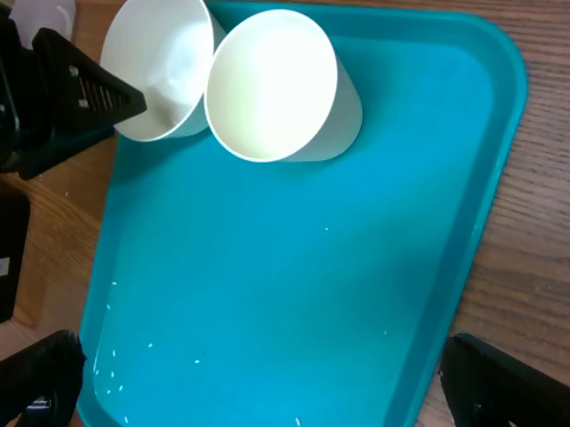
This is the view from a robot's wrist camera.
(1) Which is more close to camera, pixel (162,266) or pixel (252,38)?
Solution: pixel (252,38)
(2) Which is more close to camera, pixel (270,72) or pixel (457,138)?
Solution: pixel (270,72)
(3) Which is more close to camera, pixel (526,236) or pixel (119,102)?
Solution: pixel (526,236)
